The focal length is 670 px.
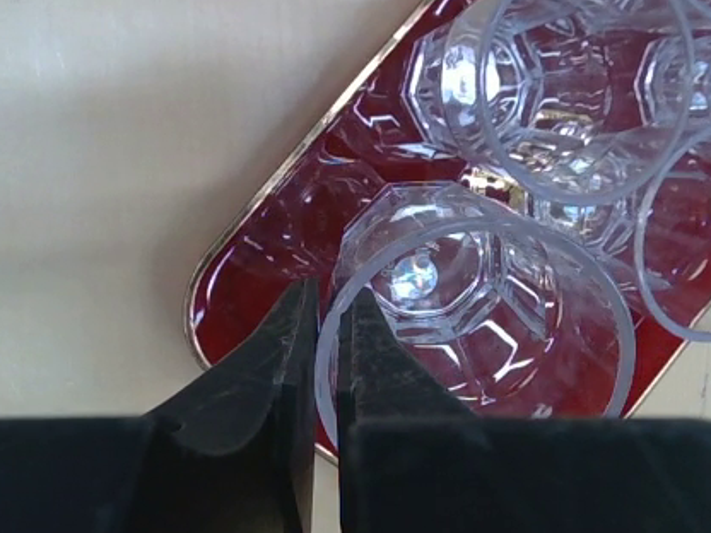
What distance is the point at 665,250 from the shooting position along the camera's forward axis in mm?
256

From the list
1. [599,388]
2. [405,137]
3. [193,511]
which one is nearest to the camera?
[193,511]

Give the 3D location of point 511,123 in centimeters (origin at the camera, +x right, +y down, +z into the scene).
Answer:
(5.1, -4.7, 21.6)

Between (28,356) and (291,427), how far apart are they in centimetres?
15.5

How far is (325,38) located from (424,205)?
0.063 meters

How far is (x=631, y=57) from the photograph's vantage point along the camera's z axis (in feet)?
0.743

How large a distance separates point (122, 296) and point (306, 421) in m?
0.129

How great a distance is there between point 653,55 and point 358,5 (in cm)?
10.6

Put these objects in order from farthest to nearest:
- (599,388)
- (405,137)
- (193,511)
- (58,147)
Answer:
(599,388) → (405,137) → (58,147) → (193,511)

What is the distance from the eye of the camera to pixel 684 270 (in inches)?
10.27

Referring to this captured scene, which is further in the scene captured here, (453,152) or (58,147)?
(453,152)

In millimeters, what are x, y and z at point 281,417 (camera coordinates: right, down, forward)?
(-9, 18, 79)

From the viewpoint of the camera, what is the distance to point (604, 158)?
22.9 cm

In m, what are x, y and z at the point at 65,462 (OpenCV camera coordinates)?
(-0.014, 0.010, 0.033)

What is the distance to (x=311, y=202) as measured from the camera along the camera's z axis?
0.214 metres

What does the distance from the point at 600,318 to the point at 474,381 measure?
5.4cm

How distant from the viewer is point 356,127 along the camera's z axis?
0.211m

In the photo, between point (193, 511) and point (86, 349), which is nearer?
point (193, 511)

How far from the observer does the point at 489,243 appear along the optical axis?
217 millimetres

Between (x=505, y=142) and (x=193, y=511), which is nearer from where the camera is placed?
(x=193, y=511)

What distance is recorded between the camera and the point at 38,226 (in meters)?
0.200

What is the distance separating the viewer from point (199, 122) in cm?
20.6

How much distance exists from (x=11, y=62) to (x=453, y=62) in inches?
5.10
